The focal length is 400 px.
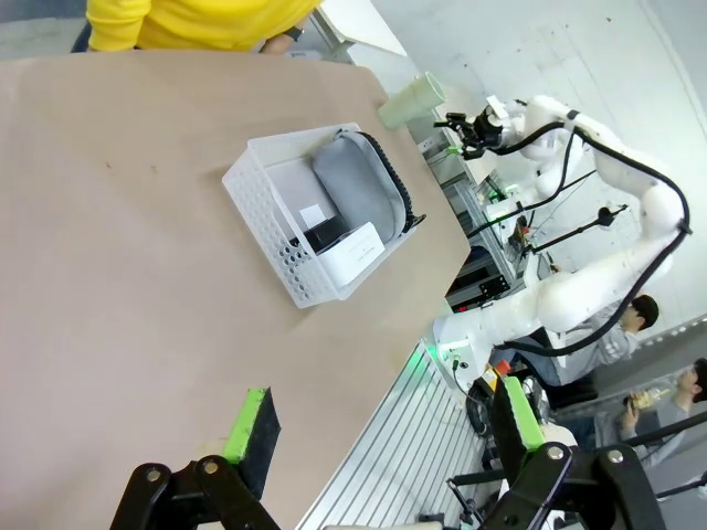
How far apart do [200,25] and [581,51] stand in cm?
246.2

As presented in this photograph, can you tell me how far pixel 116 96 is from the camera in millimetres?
380

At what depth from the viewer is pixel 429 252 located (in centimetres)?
85.9

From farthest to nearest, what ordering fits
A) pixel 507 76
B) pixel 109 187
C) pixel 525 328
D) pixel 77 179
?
pixel 507 76 > pixel 525 328 > pixel 109 187 > pixel 77 179

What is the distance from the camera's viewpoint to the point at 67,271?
28.9 cm

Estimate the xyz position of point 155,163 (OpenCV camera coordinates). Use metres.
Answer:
(-0.222, -0.120, 0.401)

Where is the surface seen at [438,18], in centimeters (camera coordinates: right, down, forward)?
(57.8, -173.0, 232.3)

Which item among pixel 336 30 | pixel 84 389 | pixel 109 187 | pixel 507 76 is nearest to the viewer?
pixel 84 389

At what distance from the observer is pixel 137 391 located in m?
0.305

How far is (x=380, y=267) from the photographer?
680 mm

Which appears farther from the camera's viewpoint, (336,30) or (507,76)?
(507,76)

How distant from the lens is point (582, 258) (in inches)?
96.65

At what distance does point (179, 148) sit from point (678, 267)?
2.964m

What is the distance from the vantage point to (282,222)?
486mm

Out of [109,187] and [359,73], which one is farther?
[359,73]

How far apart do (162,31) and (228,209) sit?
12.66 inches

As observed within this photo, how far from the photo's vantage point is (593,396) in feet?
7.642

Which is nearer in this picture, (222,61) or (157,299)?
(157,299)

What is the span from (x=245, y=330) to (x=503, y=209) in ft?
5.544

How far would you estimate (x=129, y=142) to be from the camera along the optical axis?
0.381 metres

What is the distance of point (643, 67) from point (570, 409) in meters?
2.292

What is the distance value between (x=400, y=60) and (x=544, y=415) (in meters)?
1.474

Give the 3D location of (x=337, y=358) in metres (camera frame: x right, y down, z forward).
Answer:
(-0.021, 0.115, 0.520)
